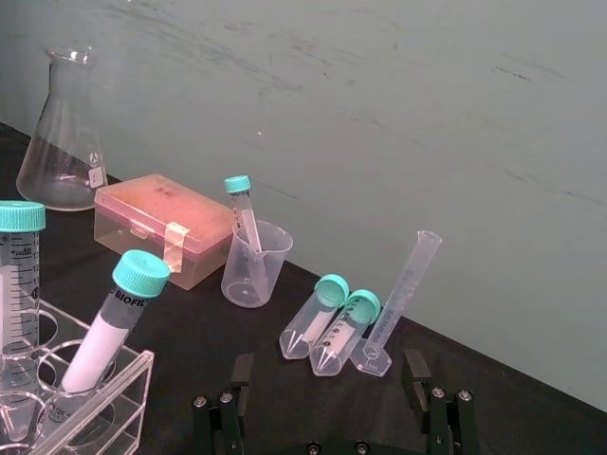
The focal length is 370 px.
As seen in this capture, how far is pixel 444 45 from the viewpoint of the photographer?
538 mm

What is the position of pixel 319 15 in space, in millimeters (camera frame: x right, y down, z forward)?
(18, -343, 584)

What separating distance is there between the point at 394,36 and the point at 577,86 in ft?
0.85

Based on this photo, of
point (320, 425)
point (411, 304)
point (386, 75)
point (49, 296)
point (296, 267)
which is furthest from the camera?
point (411, 304)

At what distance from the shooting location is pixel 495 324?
640mm

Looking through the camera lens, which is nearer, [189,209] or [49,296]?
[49,296]

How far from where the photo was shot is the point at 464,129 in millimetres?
563

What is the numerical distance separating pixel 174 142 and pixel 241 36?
247 millimetres

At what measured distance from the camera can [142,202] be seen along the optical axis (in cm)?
34.8

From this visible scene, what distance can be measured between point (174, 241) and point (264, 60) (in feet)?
1.44

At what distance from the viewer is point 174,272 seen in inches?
13.22

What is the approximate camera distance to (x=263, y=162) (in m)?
0.70

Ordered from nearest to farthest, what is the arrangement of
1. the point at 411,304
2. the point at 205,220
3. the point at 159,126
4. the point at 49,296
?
the point at 49,296 < the point at 205,220 < the point at 411,304 < the point at 159,126

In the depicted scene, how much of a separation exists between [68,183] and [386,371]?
0.36 m

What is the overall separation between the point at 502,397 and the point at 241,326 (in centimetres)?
25.6

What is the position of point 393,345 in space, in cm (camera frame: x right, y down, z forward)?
(8.5, 11.1, 36.9)

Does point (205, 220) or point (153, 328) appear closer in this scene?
point (153, 328)

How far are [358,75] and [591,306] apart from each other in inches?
20.30

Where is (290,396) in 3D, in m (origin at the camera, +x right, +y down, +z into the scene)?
(-0.013, 0.122, 0.278)

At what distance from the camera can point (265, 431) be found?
0.25 metres

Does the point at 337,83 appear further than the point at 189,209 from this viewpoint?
Yes

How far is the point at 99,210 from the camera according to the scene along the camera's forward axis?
342 mm

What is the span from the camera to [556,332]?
60.9 centimetres
